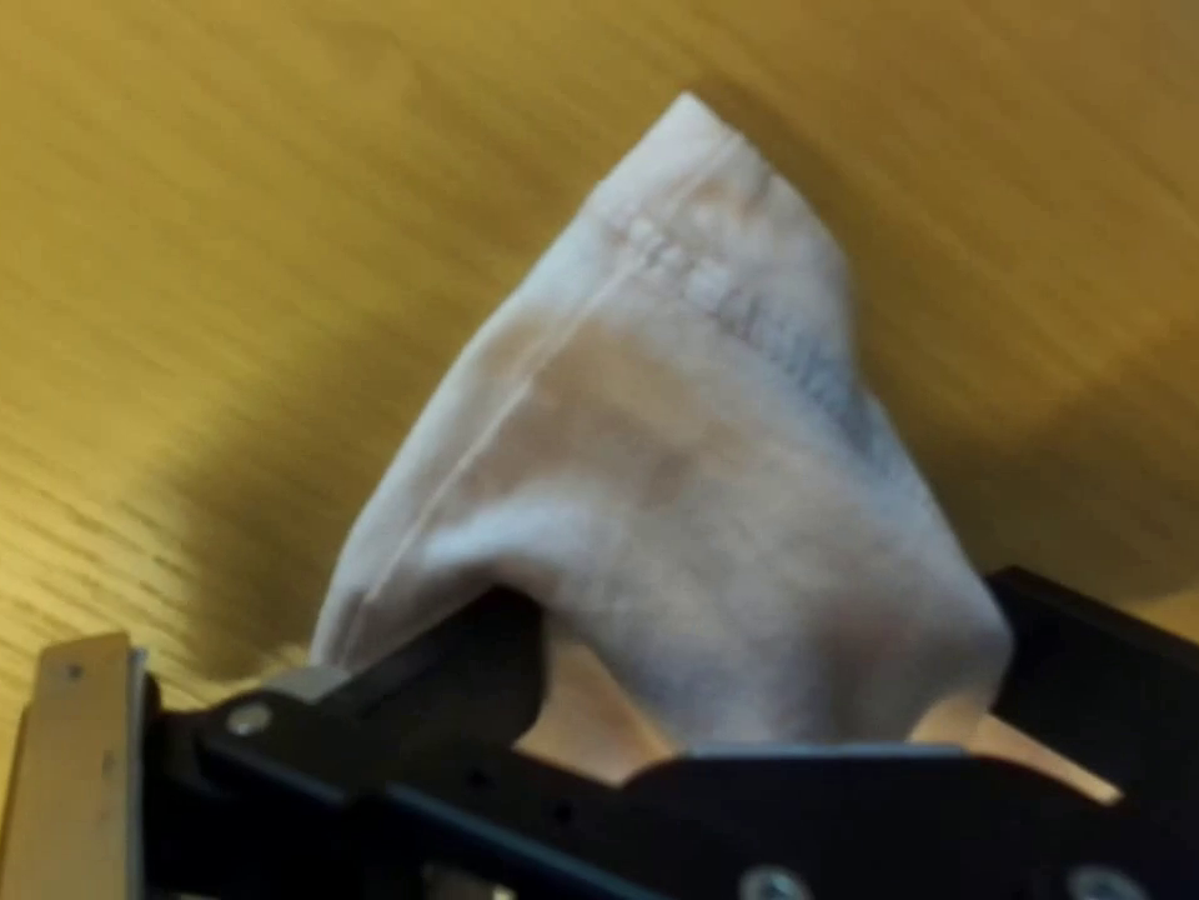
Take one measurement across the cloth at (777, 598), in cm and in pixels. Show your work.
Actual size ~ 9.2 cm
Edge pixels: (466, 348), (952, 739)
Size in pixels = sqrt((952 - 466)**2 + (739 - 348)**2) = 624 px
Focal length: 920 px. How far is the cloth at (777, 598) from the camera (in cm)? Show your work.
Depth = focal length * actual size / size in pixels = 920 * 9.2 / 624 = 13.6 cm
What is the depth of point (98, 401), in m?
0.12
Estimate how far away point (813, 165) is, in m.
0.12
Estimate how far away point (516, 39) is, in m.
0.12
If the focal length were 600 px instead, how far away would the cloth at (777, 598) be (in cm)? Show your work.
Depth = focal length * actual size / size in pixels = 600 * 9.2 / 624 = 8.8 cm
